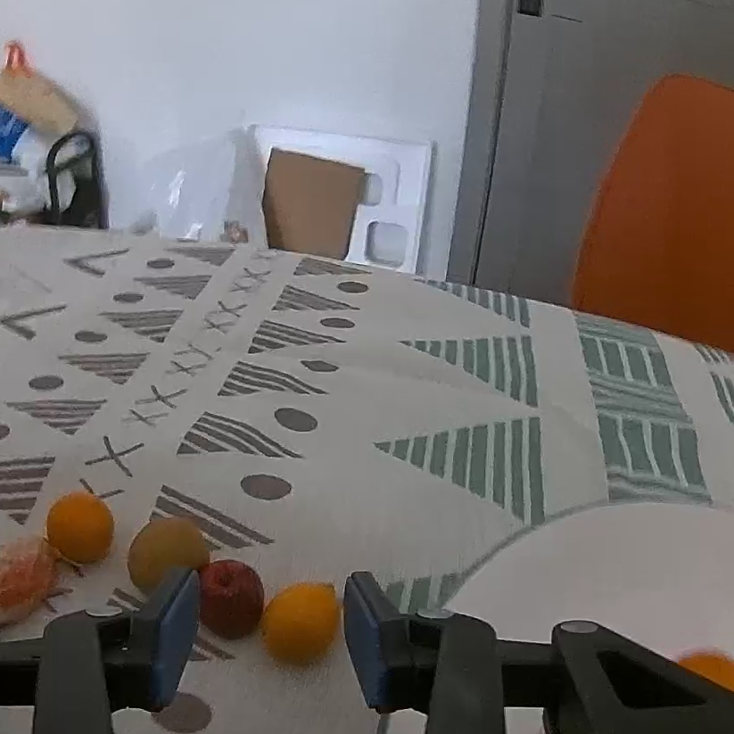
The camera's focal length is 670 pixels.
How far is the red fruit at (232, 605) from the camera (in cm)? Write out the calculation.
Physical span ~ 2.6 cm
Edge pixels: (232, 559), (232, 639)
Apparent span = 639 - 559 = 80 px
Distance = focal length * physical span / apparent span = 670 * 2.6 / 80 = 21.8 cm
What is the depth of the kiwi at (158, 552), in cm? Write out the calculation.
Physical span ~ 2.7 cm
Edge pixels: (128, 567), (201, 532)
Apparent span = sqrt((201 - 128)**2 + (567 - 532)**2) = 81 px
Distance = focal length * physical span / apparent span = 670 * 2.7 / 81 = 22.3 cm
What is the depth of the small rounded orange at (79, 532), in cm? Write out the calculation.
Physical span ~ 2.5 cm
Edge pixels: (79, 491), (79, 563)
Apparent span = 563 - 491 = 72 px
Distance = focal length * physical span / apparent span = 670 * 2.5 / 72 = 23.3 cm
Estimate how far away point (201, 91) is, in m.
1.547
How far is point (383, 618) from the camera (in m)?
0.103
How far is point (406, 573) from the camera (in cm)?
22.0
